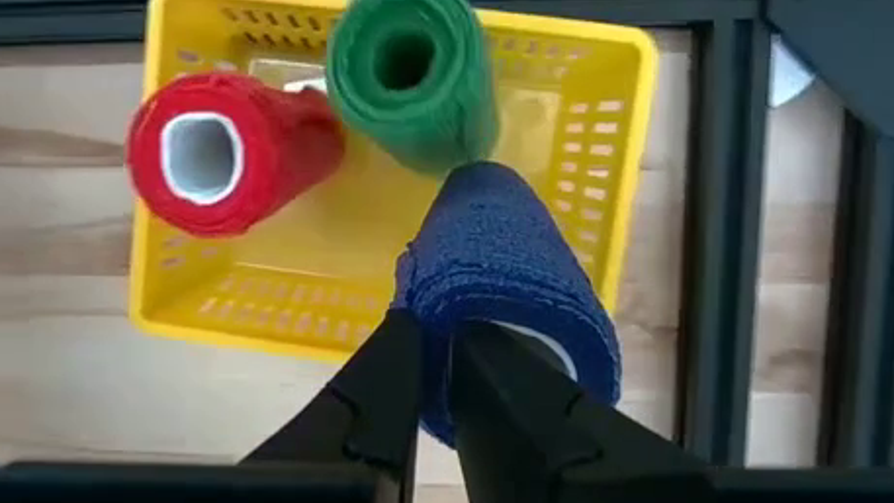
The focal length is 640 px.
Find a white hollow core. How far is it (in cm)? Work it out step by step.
Pixel: (202, 143)
Opposite edges: (202, 112), (202, 204)
Span in the image = 204 − 112 = 92 px
Physical span ≈ 2.2 cm
Depth = focal length × physical span / span in the image = 640 × 2.2 / 92 = 15.3 cm
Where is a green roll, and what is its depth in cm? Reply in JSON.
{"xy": [441, 98], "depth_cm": 14.3}
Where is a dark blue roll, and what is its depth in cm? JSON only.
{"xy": [488, 269], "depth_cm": 10.1}
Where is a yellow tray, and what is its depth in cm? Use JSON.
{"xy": [280, 290], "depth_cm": 24.2}
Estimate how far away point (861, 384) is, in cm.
22.8
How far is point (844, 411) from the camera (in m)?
0.234
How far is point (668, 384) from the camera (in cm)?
24.8
